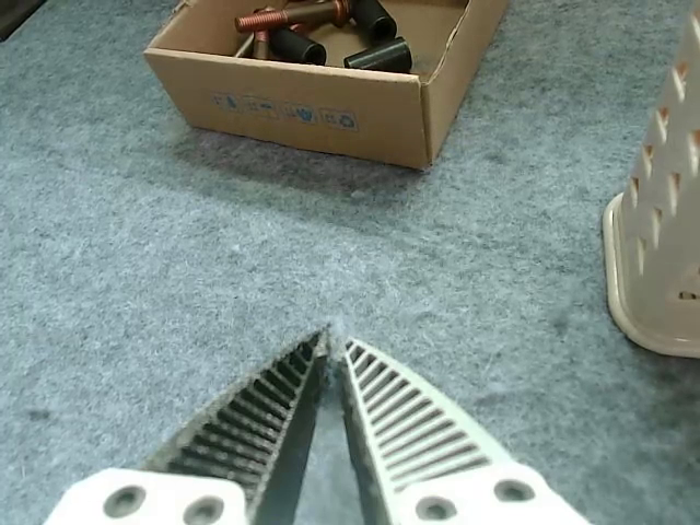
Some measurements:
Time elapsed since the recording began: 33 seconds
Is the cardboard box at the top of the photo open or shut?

Open

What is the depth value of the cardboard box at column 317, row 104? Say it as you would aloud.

nine inches

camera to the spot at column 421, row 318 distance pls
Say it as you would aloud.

eight inches

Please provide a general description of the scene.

A gripper with two ribbed, tapering fingers is positioned above a grey-blue, felt-like surface. Ahead of it is a cardboard box holding copper-coloured threaded parts and black cylindrical pieces. Part of a pale plastic basket is visible on the right.

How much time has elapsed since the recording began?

The elapsed time is 33 seconds.

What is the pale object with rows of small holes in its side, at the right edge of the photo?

A plastic basket

